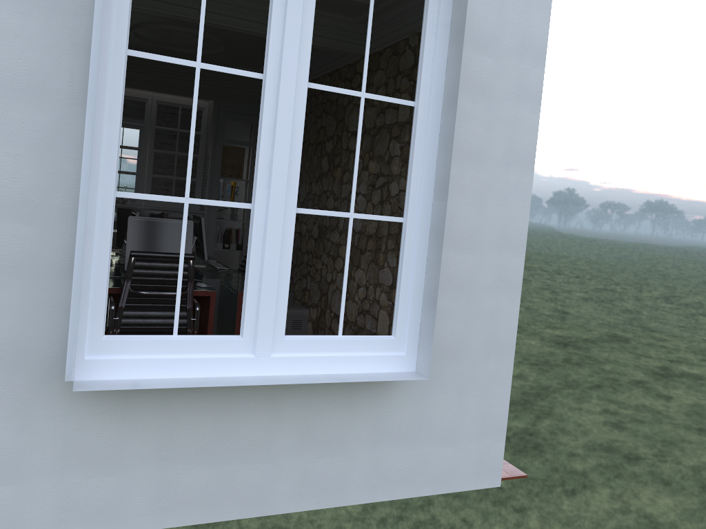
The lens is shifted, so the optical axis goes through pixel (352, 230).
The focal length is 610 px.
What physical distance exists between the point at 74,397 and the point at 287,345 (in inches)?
34.5

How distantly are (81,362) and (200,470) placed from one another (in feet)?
2.46

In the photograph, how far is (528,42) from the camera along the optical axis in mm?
3227

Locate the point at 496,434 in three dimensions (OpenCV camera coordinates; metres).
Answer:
(0.78, 1.11, 3.33)

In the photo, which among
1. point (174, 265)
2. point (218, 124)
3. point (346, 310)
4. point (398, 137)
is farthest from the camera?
point (218, 124)

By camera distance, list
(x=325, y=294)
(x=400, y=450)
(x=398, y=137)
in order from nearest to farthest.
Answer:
(x=400, y=450), (x=398, y=137), (x=325, y=294)

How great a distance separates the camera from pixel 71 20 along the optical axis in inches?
92.3

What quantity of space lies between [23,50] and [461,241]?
6.96ft

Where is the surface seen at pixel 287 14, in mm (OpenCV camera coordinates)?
(-275, -901, 2549)

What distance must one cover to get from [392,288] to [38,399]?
2714 millimetres

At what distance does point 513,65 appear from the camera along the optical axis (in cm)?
320

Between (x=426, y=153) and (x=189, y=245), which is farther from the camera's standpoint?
(x=189, y=245)

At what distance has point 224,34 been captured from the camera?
5.93 m

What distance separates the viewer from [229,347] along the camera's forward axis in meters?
2.57

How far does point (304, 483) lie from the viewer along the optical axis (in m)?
2.89

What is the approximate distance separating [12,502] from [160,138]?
20.5 feet

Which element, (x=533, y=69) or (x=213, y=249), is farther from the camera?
(x=213, y=249)

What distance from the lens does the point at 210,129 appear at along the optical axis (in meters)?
8.05

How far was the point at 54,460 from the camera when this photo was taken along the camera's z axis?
2.43 meters

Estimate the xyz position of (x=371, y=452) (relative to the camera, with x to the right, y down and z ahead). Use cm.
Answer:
(9, 110, 302)

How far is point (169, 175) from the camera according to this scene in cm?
816

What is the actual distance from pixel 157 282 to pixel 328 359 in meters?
1.83

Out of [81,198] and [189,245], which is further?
[189,245]
